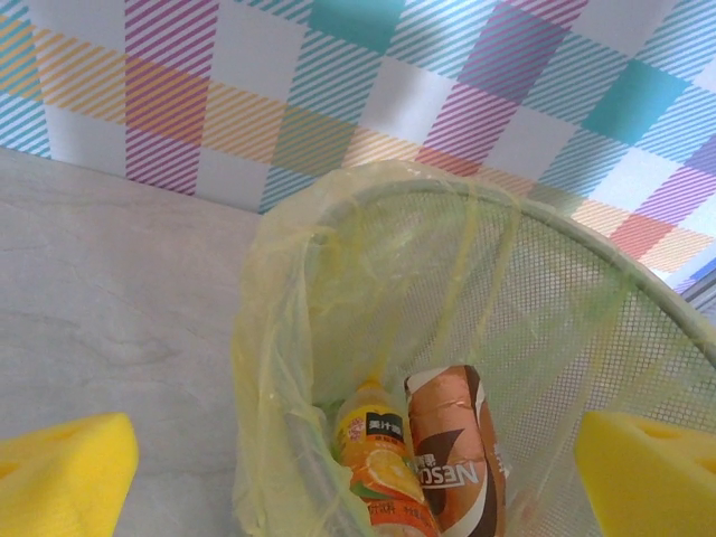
### hey, is the gripper to the right of the brown-label bottle located at x=453, y=448 right now? (Y/N)
N

### What horizontal direction in the frame should the orange-label bottle located at x=386, y=459 be shifted so that it lines up with the gripper?
left

### To widen the gap from the orange-label bottle located at x=386, y=459, which vertical direction should the gripper move in the picture?
up

